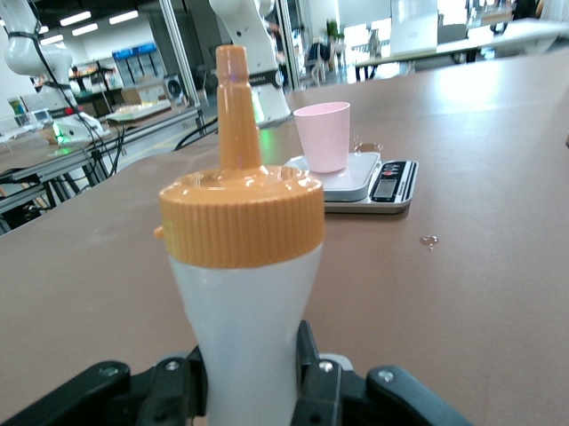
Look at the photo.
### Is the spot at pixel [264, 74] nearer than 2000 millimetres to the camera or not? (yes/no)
yes

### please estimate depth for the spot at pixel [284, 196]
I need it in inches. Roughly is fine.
4 inches.

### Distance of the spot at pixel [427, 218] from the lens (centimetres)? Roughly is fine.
About 39 centimetres from the camera.

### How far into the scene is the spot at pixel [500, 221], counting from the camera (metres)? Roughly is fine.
I'd say 0.36 metres.

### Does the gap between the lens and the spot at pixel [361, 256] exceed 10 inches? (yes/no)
yes

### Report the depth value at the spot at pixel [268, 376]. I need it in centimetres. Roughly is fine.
Roughly 11 centimetres.

